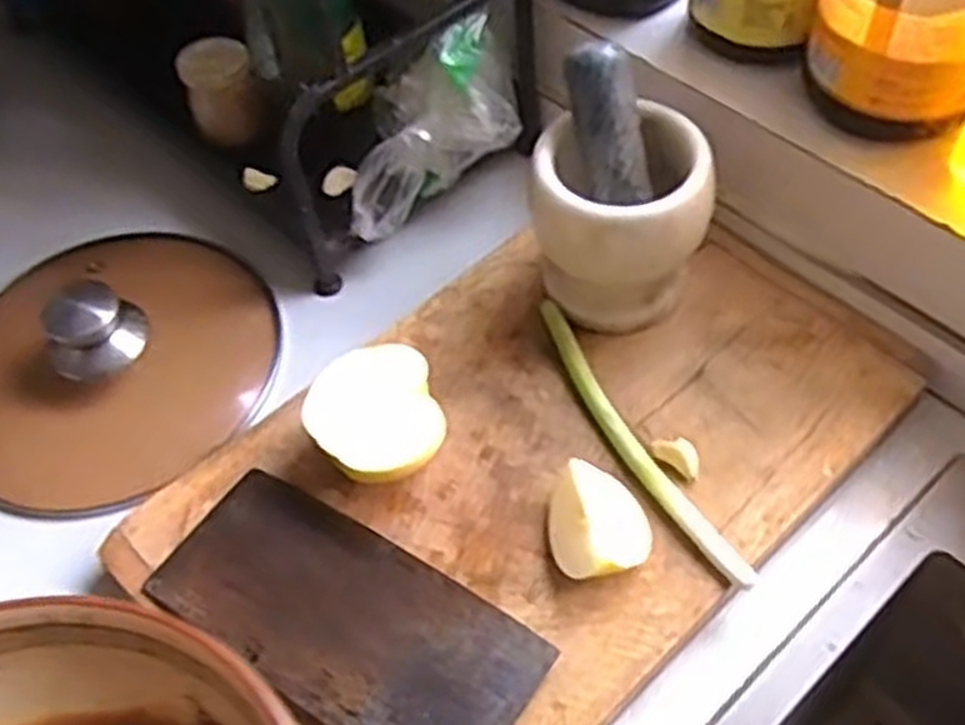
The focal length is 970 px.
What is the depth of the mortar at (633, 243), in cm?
62.4
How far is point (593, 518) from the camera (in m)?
0.53
